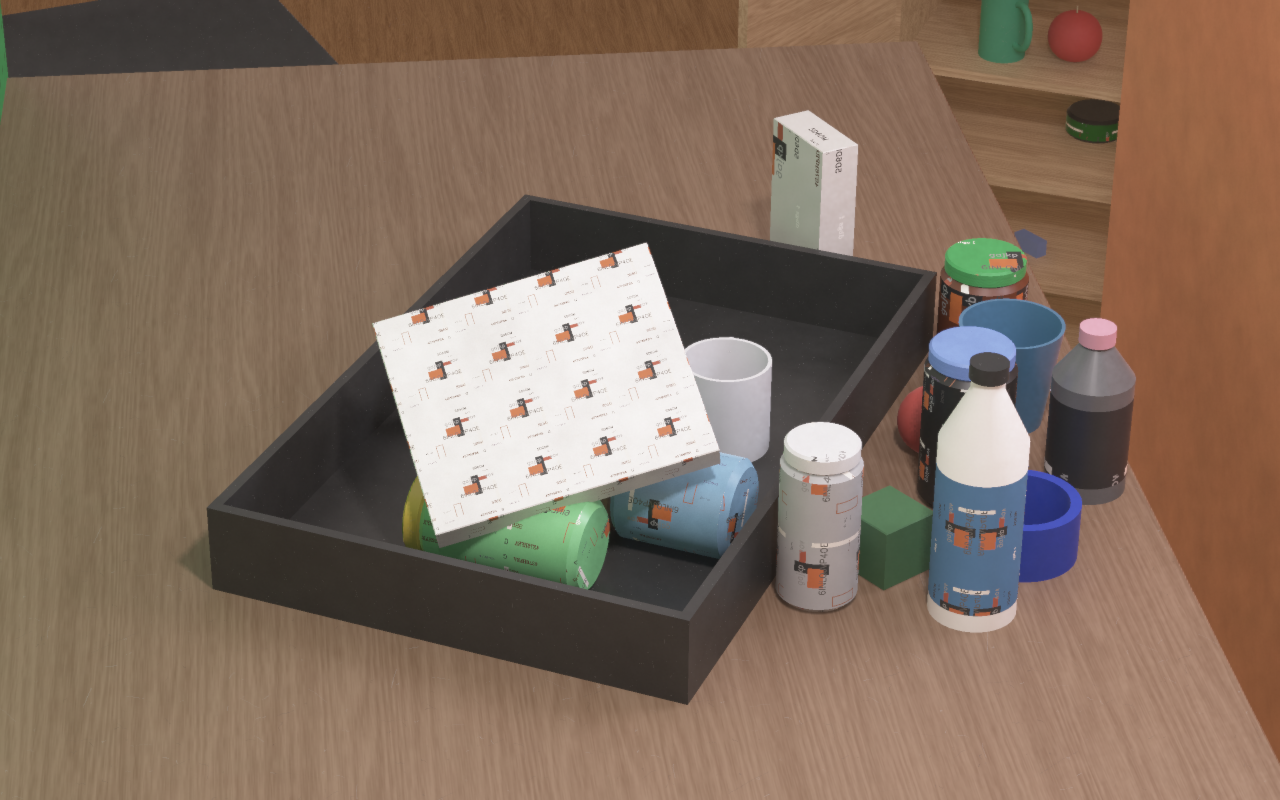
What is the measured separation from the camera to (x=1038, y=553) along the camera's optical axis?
7.863ft

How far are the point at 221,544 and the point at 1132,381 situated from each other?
0.74 meters

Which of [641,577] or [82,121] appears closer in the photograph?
[641,577]

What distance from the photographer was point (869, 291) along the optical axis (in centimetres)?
273.2

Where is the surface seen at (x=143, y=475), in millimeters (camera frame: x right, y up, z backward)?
(-413, -63, -2540)

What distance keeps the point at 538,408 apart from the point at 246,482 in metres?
0.24

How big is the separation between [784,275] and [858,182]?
31.0 cm

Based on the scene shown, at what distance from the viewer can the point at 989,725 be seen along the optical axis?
2.24 m

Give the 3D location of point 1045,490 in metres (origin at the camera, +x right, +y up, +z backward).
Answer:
(0.326, -0.073, -2.458)

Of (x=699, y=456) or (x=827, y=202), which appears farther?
(x=827, y=202)

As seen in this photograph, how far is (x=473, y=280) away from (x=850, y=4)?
149.7 cm

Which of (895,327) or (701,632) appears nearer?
(701,632)

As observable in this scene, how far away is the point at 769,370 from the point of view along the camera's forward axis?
2.54m

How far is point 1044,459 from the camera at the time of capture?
2532mm

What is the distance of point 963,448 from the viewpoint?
227.6 centimetres

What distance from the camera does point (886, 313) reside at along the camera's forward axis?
2736mm

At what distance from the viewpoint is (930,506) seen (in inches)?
98.69

